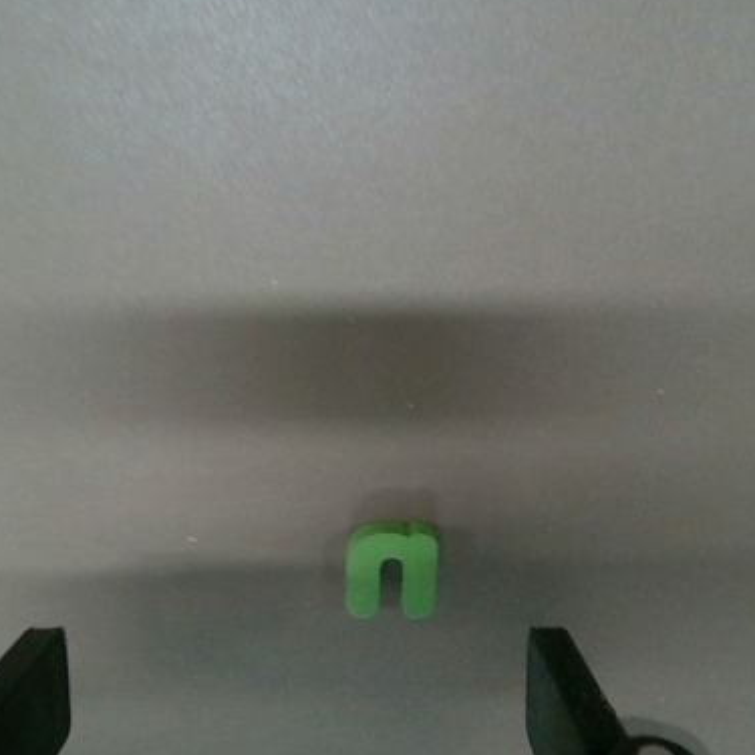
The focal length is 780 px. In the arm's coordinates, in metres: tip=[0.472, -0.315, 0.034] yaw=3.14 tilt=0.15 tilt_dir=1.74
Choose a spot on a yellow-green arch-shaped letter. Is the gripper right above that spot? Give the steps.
Yellow-green arch-shaped letter: at (379, 542)
Where the gripper would land: (304, 549)
Offset right in the image ≈ 0.019 m
Offset up in the image ≈ 0.005 m
Image right, in the arm's axes = (cos(yaw), sin(yaw)) = (cos(3.14), sin(3.14)) = (-1.000, 0.002)
Image up, in the arm's axes = (-sin(yaw), cos(yaw)) = (-0.002, -1.000)
Move = offset right × image right + offset up × image up = 0.019 × (-1.000, 0.002) + 0.005 × (-0.002, -1.000) = (-0.019, -0.005) m
New position = tip + move = (0.472, -0.315) + (-0.019, -0.005) = (0.453, -0.320) m
Length of the move = √((-0.019)² + (-0.005)²) = 0.01965 m
Lined up (within 0.02 m)? 0.01965 < 0.02, so yes
